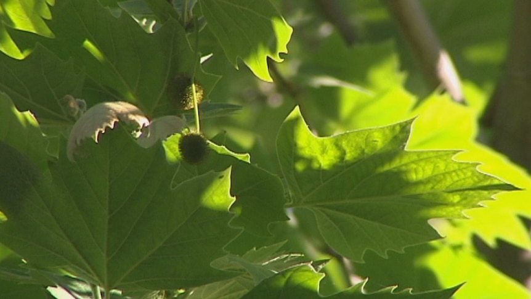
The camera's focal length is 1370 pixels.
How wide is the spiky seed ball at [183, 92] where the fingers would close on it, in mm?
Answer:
25 mm
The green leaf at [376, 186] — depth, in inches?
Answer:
37.2 in
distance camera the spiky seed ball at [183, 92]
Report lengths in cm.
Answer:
92.0 cm
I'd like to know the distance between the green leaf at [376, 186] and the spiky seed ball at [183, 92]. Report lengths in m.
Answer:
0.149 m
